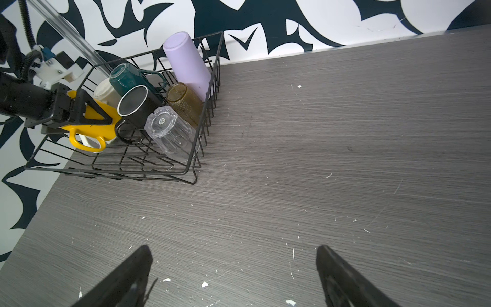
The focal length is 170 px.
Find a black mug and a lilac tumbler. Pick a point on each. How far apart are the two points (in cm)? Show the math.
Black mug: at (138, 103), depth ~ 35.0 cm
Lilac tumbler: at (191, 72), depth ~ 37.9 cm
Difference across the image ~ 12.4 cm
Depth difference = 37.9 - 35.0 = 2.9 cm
Total distance = sqrt(difference across the image**2 + depth difference**2) = sqrt(12.4**2 + 2.9**2) = 12.7 cm
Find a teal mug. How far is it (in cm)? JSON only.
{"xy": [126, 77], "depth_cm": 40.4}
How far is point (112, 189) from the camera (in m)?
0.447
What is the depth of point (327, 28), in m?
0.422
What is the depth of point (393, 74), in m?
0.343
